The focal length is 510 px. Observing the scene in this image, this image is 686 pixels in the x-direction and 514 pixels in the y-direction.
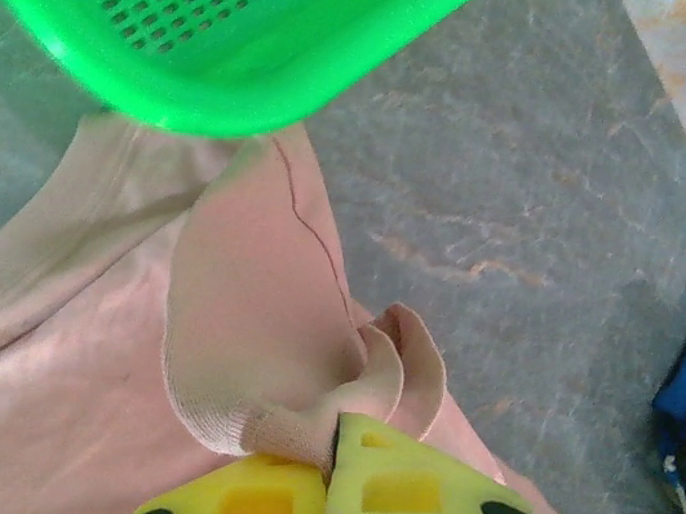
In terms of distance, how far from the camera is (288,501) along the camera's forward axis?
0.07 metres

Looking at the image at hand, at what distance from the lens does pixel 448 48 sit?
33.8 centimetres

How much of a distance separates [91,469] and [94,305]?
3.13 inches

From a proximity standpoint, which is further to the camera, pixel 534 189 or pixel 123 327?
pixel 534 189

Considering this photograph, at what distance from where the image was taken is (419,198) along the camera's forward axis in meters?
0.33

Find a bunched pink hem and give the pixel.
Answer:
(251, 322)

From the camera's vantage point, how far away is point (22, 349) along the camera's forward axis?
0.22m

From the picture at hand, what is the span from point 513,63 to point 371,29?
0.23m

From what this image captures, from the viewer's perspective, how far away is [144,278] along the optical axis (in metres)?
0.24

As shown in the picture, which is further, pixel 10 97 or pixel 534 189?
pixel 534 189

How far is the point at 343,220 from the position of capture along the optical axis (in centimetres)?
30.2

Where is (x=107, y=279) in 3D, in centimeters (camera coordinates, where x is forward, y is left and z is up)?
(23.4, 11.1, -1.1)

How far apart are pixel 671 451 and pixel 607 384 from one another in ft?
0.39

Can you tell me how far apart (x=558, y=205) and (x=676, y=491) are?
371 mm

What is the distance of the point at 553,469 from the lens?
441 mm

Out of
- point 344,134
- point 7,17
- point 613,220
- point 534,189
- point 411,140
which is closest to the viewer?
point 7,17

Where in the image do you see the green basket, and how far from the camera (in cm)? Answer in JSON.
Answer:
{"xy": [264, 38], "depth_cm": 24.7}

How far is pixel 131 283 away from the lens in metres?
0.24

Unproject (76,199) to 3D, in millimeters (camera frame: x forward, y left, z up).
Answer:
(224, 120, 26)
